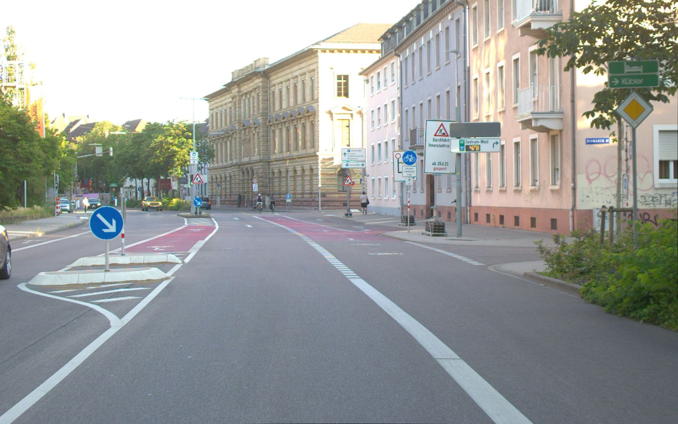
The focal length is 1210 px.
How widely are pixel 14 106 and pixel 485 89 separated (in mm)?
24863

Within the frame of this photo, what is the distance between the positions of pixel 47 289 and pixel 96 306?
3802 millimetres

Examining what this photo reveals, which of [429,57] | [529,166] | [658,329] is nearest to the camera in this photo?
[658,329]

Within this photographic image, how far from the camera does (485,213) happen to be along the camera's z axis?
5850cm

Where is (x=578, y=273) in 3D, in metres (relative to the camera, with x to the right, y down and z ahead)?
(4.39, 1.19, 21.99)

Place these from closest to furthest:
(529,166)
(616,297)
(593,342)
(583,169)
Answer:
(593,342), (616,297), (583,169), (529,166)

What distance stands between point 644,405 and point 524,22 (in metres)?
42.0

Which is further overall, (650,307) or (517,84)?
(517,84)

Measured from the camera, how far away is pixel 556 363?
37.2ft

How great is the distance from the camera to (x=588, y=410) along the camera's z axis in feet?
29.0

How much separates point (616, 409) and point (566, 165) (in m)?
36.0

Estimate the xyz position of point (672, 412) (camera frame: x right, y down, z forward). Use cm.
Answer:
(244, 147, 878)

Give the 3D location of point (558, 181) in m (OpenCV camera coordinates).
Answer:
(8.21, -0.98, 44.85)

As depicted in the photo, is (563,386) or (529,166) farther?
(529,166)

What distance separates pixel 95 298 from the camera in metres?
17.8

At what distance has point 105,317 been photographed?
1499cm

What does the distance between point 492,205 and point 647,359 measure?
149 ft

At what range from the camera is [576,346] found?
1271cm

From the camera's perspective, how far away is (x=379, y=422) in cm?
824

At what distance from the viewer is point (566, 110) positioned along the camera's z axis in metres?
44.1

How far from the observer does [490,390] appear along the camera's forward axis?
961 cm

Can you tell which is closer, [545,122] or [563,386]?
[563,386]

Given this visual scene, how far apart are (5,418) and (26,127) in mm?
56293
